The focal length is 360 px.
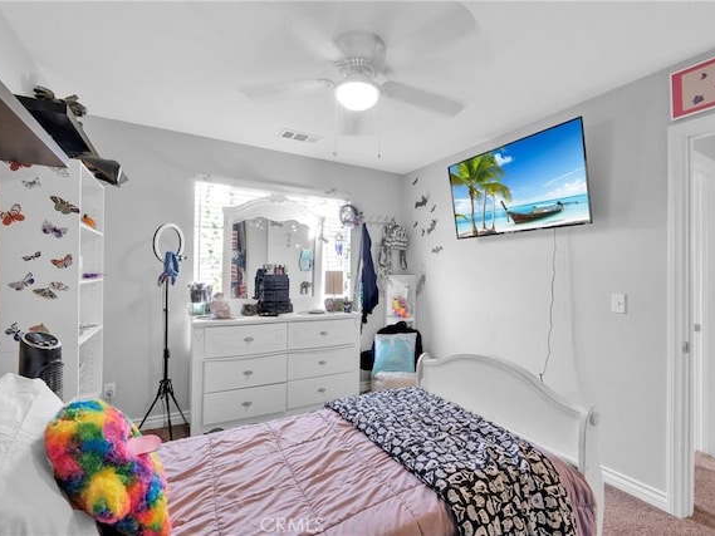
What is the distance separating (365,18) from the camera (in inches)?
66.1

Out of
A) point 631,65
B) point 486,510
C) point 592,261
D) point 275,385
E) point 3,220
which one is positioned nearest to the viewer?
point 486,510

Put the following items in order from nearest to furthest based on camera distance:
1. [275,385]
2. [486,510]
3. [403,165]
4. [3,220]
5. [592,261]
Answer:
[486,510]
[3,220]
[592,261]
[275,385]
[403,165]

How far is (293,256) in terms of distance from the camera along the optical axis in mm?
3684

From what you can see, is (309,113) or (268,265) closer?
(309,113)

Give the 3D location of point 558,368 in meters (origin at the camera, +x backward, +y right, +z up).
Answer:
(-2.63, 1.47, -0.74)

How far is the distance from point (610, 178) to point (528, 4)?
1307mm

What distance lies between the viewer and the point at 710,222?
2.68 meters

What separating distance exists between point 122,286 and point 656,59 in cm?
394

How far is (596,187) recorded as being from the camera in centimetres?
241

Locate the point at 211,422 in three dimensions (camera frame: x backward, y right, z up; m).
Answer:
(-2.87, -1.14, -1.21)

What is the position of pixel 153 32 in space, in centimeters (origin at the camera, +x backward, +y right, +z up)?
(-182, -101, 118)

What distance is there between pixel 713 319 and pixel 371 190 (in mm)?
3191

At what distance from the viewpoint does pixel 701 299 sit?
2.71 meters

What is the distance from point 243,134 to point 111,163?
4.30 feet

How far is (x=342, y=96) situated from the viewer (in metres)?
1.88

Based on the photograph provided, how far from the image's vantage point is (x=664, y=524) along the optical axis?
1.95 meters

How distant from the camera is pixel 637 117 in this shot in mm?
2200

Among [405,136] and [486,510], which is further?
[405,136]

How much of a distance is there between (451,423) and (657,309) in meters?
1.52

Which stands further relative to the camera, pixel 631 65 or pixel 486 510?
pixel 631 65

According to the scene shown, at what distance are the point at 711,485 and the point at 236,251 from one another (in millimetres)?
3930

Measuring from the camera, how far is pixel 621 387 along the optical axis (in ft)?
7.47
